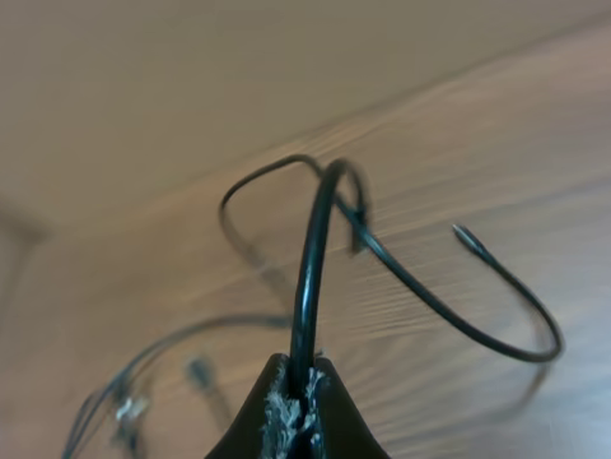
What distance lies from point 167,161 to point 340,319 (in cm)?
30.3

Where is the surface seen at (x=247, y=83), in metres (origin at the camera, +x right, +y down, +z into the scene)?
(-0.060, -0.150, 0.425)

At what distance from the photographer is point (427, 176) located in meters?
0.38

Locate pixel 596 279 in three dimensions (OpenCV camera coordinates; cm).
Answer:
(19.5, 3.4, 27.3)

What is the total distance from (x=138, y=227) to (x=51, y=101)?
7.33 inches

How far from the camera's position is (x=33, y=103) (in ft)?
1.44

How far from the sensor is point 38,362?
1.688ft

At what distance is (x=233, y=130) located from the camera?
0.47 metres

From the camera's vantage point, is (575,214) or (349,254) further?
(349,254)

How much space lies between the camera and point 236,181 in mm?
506

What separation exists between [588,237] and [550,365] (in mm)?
96

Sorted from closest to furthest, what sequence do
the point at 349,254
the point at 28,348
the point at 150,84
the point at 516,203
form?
the point at 516,203
the point at 349,254
the point at 150,84
the point at 28,348

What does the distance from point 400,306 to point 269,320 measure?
0.12 m

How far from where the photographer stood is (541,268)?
293mm

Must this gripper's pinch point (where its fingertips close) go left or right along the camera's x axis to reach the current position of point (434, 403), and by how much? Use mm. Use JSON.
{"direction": "right", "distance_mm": 89}

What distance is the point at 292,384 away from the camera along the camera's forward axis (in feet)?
0.27

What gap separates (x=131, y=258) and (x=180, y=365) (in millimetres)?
187

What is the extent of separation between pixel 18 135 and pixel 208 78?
24.5 centimetres

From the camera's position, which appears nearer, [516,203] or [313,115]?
[516,203]

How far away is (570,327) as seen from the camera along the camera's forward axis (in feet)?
0.88

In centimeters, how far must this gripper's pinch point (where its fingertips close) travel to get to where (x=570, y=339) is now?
24.3

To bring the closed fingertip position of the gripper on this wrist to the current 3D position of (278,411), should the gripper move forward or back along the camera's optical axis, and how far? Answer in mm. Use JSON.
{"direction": "back", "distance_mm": 28}

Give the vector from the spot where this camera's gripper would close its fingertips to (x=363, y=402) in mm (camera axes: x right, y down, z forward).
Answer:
(44, 94, 210)

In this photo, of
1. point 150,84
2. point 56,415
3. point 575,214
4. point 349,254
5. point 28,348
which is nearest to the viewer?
point 575,214

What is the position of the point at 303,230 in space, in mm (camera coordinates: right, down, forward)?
(-2, 1, 417)

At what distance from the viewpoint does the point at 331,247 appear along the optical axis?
0.39m

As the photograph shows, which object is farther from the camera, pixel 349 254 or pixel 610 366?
pixel 349 254
